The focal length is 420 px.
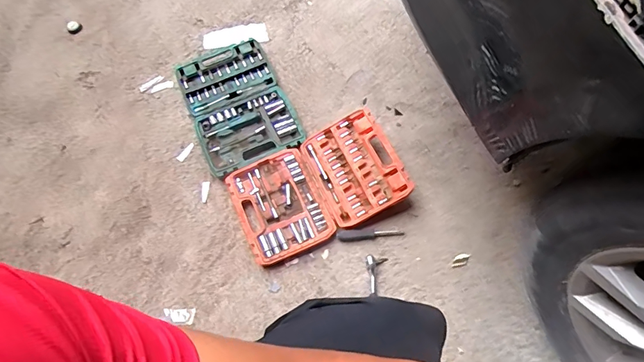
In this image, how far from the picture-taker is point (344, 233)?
0.946 metres

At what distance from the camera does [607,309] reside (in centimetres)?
64.3

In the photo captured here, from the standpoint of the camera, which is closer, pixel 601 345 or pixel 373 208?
pixel 601 345

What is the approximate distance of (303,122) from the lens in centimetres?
108.5

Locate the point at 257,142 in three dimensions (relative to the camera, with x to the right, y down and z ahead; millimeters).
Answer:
(-162, -96, 1048)

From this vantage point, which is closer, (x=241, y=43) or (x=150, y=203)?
(x=150, y=203)

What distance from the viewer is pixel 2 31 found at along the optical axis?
1279 millimetres

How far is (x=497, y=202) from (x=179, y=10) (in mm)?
1075

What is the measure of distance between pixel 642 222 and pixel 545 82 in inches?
7.66

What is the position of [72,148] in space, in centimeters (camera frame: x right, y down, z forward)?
(-65.4, -8.5, 109.8)

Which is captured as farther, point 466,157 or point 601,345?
point 466,157

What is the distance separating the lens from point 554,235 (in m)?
0.631

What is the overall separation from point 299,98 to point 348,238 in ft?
1.360

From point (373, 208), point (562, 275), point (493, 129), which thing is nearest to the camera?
point (493, 129)

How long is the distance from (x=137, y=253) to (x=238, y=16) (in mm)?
768

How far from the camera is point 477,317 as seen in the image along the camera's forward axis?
2.865ft

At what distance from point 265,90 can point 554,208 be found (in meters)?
0.756

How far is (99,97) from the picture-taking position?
1.157 metres

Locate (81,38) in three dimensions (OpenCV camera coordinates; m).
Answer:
(-0.712, -0.422, 1.241)

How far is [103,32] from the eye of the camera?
3.975ft

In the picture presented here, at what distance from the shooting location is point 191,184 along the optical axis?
103.3cm

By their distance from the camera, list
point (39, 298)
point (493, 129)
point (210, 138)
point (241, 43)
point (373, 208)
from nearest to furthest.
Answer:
1. point (39, 298)
2. point (493, 129)
3. point (373, 208)
4. point (210, 138)
5. point (241, 43)

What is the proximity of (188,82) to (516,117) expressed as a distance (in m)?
0.897
